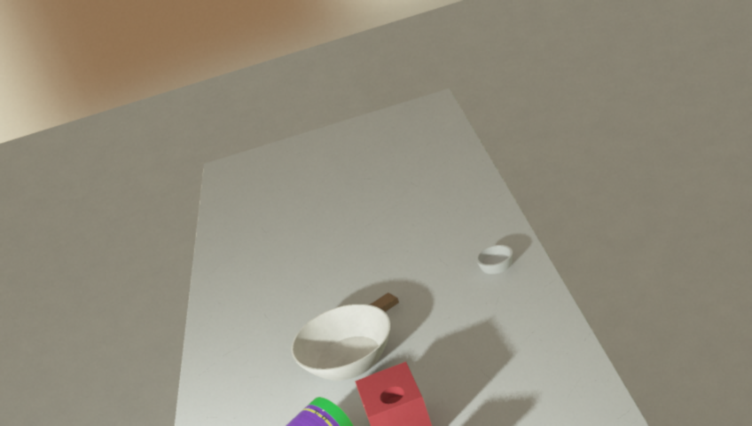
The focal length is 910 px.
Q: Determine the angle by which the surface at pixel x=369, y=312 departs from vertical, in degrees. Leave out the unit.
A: 24
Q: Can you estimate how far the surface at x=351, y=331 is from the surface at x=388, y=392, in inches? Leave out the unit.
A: 8.9
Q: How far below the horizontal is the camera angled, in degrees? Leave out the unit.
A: 28
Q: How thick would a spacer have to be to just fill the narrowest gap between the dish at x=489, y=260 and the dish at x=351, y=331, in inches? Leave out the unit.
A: 6.8
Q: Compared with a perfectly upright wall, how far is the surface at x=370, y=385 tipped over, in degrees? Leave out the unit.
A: 90
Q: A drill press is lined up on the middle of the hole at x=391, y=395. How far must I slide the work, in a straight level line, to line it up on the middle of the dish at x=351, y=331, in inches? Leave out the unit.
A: 7.5
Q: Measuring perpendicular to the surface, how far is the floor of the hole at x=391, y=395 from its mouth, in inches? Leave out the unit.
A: 0.6
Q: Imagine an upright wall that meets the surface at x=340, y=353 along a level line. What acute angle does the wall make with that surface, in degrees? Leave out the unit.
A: 90
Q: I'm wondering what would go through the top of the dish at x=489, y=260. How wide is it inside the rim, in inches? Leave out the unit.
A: 1.9
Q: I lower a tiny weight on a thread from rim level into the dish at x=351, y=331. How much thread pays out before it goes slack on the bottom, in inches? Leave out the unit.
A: 1.5
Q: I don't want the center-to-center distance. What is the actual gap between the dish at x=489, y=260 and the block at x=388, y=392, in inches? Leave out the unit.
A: 10.5
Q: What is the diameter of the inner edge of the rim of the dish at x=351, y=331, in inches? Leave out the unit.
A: 5.3
